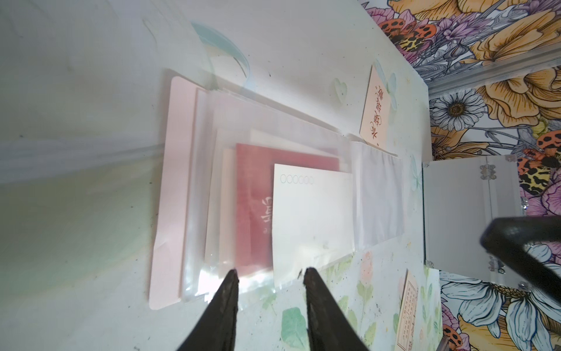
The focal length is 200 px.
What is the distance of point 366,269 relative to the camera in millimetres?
302

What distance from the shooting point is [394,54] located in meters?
0.446

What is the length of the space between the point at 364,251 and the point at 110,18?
0.362 m

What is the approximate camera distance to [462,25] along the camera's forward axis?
411mm

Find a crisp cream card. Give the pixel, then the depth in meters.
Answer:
[313,218], 0.203 meters

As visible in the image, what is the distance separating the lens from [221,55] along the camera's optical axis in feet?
0.547

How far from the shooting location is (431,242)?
486 millimetres

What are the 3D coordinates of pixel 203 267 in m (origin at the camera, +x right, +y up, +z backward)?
(-0.051, -0.066, -0.142)

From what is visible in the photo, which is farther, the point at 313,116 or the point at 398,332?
the point at 398,332

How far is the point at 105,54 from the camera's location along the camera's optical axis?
11.7 cm

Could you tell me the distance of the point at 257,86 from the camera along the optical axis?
189 mm

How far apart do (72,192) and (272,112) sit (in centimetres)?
15.5

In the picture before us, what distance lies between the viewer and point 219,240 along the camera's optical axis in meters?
0.147

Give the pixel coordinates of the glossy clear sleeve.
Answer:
(379, 194)

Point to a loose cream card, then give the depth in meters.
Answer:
(375,109), 0.360 meters

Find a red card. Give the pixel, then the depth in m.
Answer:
(258, 197), 0.165 m

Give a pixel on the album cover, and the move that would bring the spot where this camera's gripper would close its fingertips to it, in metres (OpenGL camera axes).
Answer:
(174, 182), offset (-0.069, 0.042, -0.041)

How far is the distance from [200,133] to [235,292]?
0.351ft

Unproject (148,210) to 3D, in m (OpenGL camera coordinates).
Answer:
(-0.081, -0.024, -0.126)

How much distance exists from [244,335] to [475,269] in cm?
52.7

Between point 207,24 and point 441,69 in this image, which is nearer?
point 207,24
